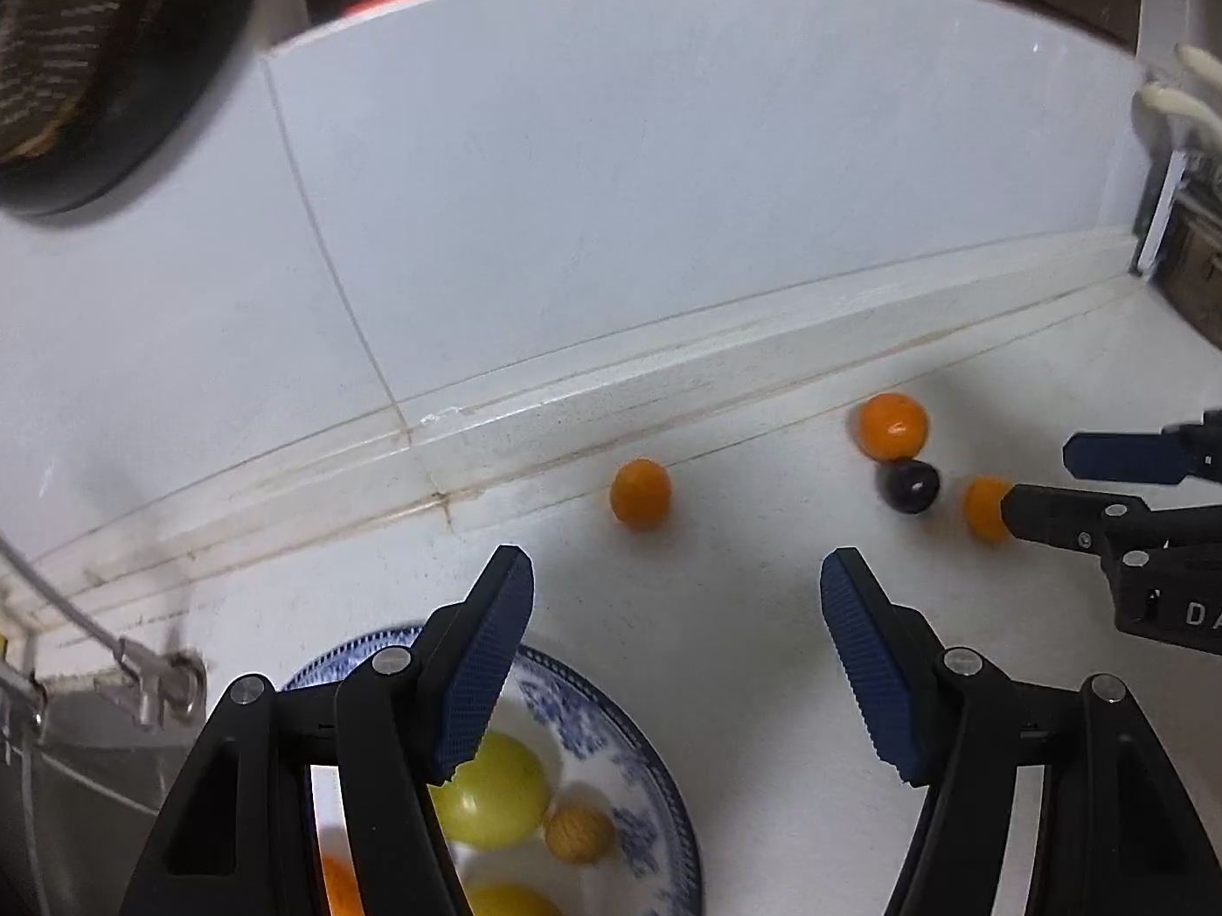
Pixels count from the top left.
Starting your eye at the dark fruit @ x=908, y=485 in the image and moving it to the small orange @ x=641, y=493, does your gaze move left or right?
Left

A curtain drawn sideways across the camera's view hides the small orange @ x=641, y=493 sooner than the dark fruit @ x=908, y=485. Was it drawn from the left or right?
Left

